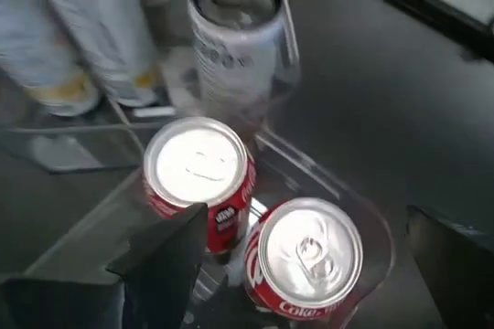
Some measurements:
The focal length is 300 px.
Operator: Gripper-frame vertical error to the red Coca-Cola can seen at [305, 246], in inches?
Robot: It's 1.5 inches down in the gripper's frame.
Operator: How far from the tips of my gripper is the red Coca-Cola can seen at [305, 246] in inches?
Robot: Distance from the fingertips to the red Coca-Cola can seen at [305, 246]: 2.1 inches.
